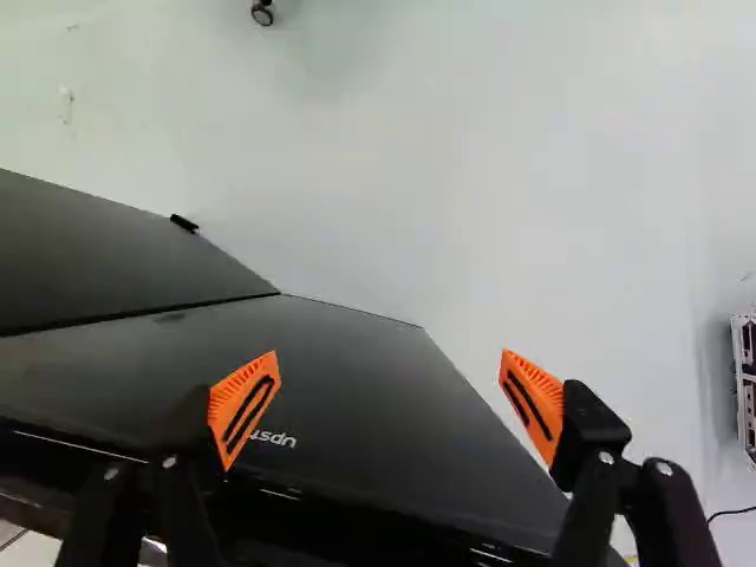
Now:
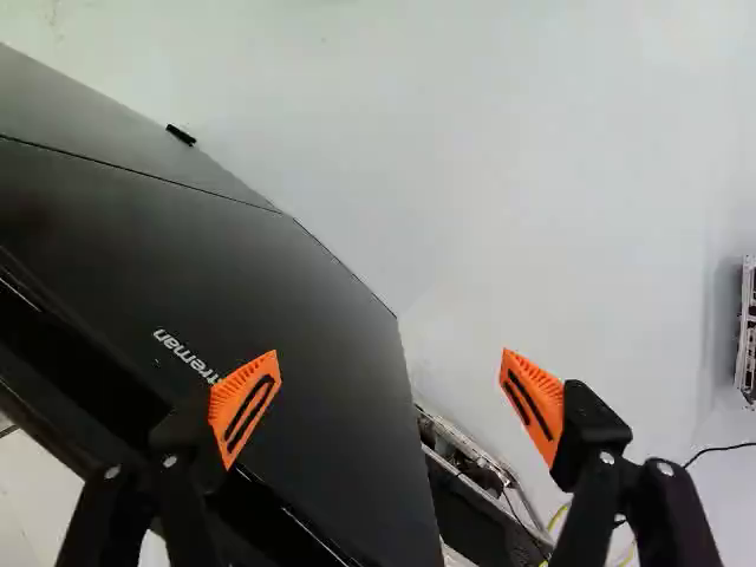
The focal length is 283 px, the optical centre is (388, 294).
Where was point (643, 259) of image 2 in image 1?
[630, 322]
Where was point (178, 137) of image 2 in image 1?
[181, 226]
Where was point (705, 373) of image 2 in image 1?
[708, 433]
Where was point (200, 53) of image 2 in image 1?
[204, 151]
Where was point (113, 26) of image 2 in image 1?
[124, 126]
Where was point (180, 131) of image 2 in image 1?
[183, 220]
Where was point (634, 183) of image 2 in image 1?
[613, 252]
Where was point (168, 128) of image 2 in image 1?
[172, 217]
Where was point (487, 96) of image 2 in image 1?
[467, 181]
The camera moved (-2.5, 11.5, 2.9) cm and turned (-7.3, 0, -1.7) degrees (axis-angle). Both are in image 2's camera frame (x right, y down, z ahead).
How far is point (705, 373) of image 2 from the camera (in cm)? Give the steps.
In image 1: (708, 433)
Lens distortion: too large to triangulate
Depth by eye ≈ 99.7 cm
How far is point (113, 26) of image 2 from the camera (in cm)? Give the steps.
In image 1: (124, 126)
Lens distortion: too large to triangulate
Depth by eye ≈ 76.7 cm
